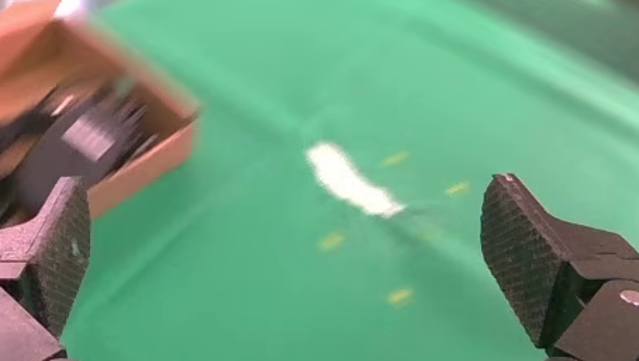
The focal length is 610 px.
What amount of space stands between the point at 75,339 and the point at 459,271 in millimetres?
316

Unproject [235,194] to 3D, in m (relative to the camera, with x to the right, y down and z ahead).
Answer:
(-0.073, 0.012, 0.524)

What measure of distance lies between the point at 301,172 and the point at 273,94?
0.106m

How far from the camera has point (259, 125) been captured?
589 mm

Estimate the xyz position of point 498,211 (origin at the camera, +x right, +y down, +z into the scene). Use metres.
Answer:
(0.042, 0.007, 0.153)

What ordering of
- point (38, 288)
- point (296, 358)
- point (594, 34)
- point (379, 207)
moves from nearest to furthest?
point (38, 288) < point (296, 358) < point (379, 207) < point (594, 34)

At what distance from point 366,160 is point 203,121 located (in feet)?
0.528

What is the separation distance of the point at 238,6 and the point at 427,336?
1.445ft

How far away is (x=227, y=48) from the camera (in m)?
0.658

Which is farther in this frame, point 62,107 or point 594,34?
point 594,34

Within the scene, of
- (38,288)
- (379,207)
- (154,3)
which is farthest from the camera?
(154,3)

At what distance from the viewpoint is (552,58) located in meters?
0.823

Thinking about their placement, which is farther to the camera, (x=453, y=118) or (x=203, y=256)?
(x=453, y=118)

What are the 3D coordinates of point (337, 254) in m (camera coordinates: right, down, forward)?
(0.013, 0.061, 0.513)

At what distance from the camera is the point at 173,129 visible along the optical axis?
0.515 meters

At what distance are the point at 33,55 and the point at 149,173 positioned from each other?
0.204 meters

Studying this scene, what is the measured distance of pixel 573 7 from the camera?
9.690 feet

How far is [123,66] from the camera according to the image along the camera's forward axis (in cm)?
53.9

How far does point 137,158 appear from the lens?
466 millimetres

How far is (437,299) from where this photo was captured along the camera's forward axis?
513mm

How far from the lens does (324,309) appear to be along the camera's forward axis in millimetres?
476

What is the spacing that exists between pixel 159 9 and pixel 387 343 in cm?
44.6

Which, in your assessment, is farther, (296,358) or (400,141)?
(400,141)
